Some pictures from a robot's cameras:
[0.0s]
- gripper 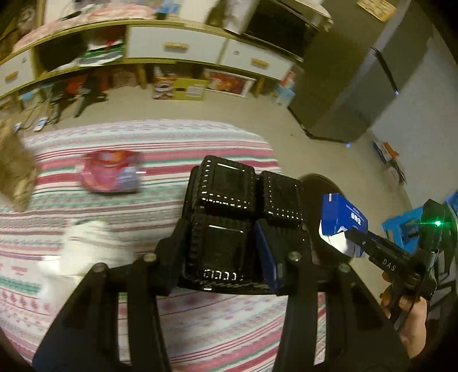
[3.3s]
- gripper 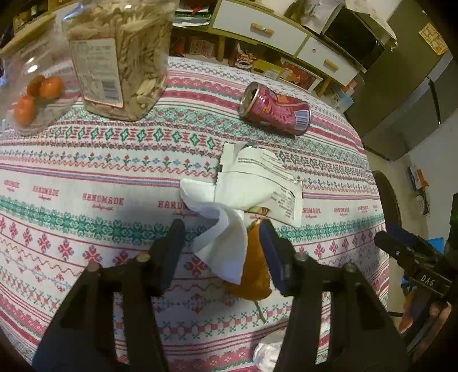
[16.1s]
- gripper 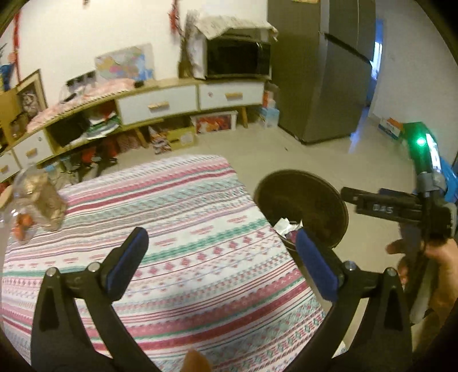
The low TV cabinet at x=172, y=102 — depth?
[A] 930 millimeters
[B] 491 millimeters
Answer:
[A]
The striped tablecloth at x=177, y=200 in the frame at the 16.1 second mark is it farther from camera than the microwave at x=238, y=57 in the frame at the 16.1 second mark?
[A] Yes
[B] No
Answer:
[B]
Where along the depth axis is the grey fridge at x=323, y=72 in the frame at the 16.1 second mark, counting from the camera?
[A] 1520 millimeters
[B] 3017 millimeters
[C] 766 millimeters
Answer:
[C]
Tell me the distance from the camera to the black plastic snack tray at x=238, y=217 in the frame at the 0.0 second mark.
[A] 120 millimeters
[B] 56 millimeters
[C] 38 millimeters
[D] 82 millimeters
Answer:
[A]
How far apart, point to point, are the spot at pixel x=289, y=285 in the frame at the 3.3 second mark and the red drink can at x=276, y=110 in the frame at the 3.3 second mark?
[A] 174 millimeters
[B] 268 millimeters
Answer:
[A]
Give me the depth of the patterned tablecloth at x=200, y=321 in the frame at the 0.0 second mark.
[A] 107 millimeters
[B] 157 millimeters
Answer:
[B]
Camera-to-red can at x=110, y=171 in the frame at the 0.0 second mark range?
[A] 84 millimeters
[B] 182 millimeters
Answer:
[B]
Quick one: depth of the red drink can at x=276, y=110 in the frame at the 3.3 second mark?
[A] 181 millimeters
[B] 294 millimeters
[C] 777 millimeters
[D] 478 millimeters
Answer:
[A]
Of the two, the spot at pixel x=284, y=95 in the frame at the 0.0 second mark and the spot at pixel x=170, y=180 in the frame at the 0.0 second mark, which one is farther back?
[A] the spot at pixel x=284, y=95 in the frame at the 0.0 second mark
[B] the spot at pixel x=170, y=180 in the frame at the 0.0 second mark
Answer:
[A]
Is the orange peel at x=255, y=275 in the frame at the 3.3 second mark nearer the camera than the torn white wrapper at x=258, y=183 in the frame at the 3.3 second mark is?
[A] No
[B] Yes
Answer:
[B]
